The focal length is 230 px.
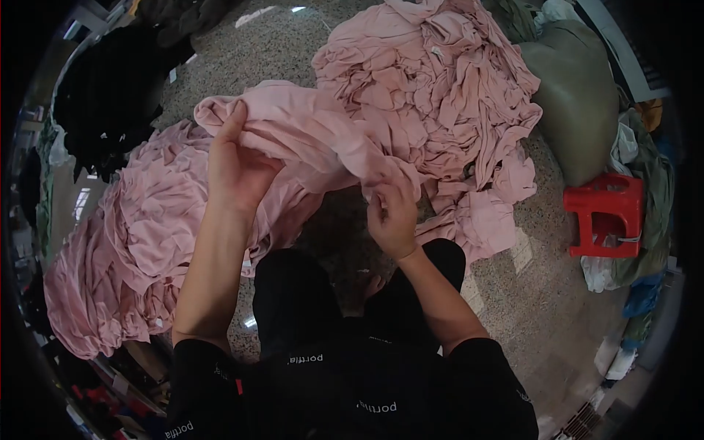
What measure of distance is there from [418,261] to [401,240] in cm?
4.7

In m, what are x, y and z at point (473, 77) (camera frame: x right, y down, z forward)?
(0.386, -0.424, 0.516)

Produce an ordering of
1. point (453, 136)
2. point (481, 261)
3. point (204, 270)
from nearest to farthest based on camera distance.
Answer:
point (204, 270) → point (453, 136) → point (481, 261)

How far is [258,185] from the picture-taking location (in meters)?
0.22

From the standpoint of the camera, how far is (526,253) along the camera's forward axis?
2.562 feet

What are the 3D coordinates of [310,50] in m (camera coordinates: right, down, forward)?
(-0.140, -0.618, 0.671)

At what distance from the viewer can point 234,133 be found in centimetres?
20.3

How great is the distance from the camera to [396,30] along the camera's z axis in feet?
1.45

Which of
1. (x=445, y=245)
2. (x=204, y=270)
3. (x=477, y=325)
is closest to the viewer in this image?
(x=204, y=270)

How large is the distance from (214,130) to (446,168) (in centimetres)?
63.7

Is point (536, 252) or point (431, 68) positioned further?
point (536, 252)

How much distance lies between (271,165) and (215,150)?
6.9cm

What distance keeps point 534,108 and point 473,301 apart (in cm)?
79.2

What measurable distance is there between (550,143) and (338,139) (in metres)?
1.18

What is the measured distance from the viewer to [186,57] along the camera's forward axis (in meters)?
0.64

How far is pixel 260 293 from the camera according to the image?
42.3cm

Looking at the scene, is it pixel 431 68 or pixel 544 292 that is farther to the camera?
pixel 544 292

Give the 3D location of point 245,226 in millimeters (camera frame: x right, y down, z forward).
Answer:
(-110, 11, 225)

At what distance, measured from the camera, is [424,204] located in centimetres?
73.7

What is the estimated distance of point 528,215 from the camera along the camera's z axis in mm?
766

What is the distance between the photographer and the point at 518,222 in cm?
76.2

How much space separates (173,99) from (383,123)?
34.59 inches
